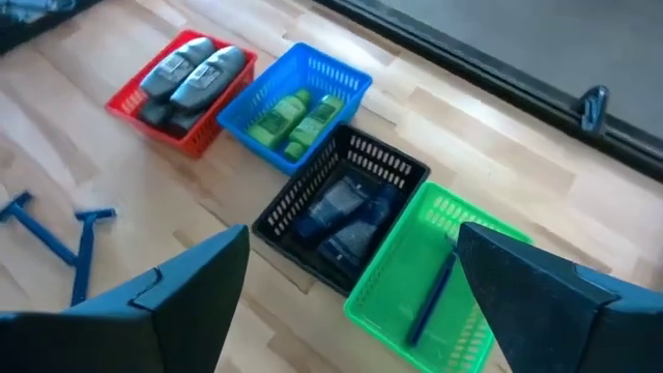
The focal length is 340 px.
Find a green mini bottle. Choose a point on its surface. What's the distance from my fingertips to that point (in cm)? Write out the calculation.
Where the fingertips would meet: pixel (362, 243), depth ≈ 10.9 cm
Green mini bottle: pixel (275, 124), depth ≈ 40.0 cm
Ahead = object depth - fingertip depth = 40.0 - 10.9 = 29.1 cm
Right of the fingertips ≈ -7.6 cm
Down from the fingertips ≈ -9.0 cm
Straight-line distance = √(ahead² + right² + down²) = √(29.1² + (-7.6)² + (-9.0)²) = 31.4 cm
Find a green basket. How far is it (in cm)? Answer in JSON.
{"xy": [452, 350], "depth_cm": 31.2}
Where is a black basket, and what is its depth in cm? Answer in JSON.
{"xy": [353, 153], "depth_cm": 39.3}
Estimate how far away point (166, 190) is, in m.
0.392
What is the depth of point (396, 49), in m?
0.502
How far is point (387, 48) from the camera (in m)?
0.503
